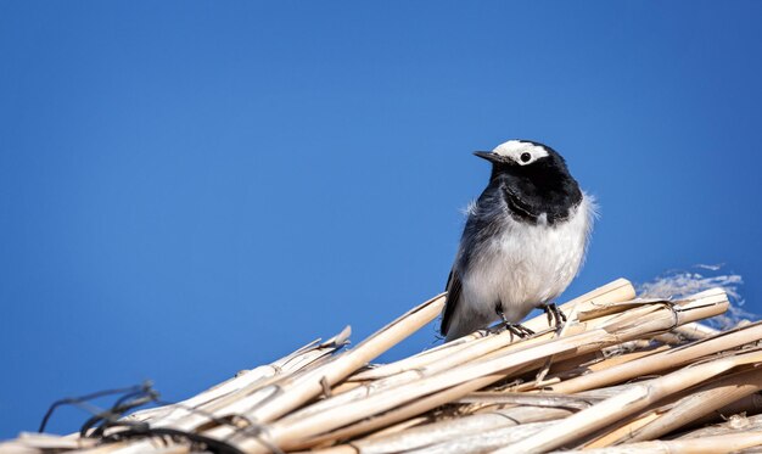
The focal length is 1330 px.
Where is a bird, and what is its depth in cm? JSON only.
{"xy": [517, 242], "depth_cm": 63.6}
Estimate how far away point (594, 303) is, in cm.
55.9
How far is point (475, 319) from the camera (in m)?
0.679
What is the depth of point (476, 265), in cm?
65.3
